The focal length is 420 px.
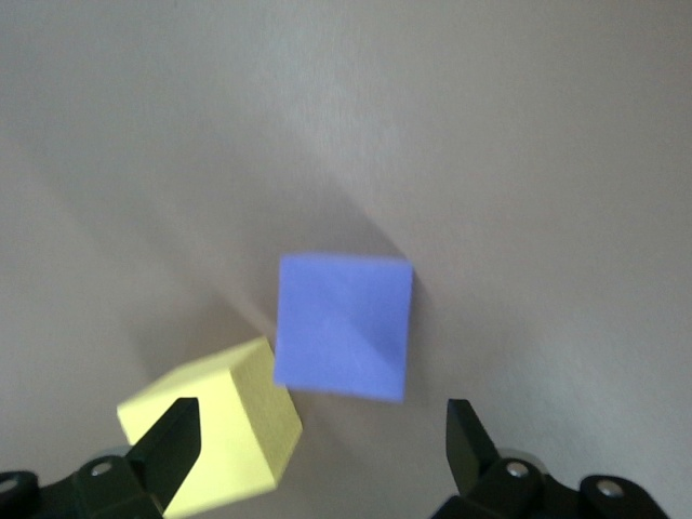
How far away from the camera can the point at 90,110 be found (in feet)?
0.82

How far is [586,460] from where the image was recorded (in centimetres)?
24.0

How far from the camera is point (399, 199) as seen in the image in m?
0.24

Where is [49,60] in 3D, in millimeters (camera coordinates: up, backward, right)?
(123, -250, -181)

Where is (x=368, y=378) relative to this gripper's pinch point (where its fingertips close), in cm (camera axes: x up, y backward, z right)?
(1.1, -2.3, 1.9)

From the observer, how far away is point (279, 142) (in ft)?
0.79

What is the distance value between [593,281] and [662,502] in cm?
13.3

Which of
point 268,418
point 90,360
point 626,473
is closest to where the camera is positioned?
point 268,418

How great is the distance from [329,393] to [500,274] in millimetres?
122

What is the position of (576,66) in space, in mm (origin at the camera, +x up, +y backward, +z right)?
(106, -223, 122)

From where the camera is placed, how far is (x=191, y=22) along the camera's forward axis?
240 millimetres

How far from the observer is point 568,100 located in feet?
0.74

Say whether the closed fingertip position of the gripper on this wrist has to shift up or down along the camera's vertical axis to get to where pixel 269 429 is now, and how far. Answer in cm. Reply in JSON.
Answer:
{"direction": "down", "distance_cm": 2.1}

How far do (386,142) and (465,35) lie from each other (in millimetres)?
71

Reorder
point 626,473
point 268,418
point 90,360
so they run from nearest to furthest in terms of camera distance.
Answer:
point 268,418
point 626,473
point 90,360

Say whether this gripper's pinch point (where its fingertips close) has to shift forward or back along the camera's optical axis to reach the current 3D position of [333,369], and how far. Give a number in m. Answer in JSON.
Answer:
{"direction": "forward", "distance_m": 0.024}

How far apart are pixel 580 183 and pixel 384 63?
126mm

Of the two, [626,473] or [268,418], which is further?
[626,473]

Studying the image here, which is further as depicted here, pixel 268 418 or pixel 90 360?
pixel 90 360

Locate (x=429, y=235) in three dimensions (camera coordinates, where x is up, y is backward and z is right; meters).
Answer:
(0.016, -0.238, 0.046)

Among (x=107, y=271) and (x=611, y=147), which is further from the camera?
(x=107, y=271)

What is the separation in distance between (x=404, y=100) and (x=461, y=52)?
0.04m

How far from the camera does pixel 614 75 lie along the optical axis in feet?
0.73

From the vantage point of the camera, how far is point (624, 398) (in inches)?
9.26

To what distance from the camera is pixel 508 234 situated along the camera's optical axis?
0.23m

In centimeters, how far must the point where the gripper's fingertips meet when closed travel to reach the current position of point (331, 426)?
9.5
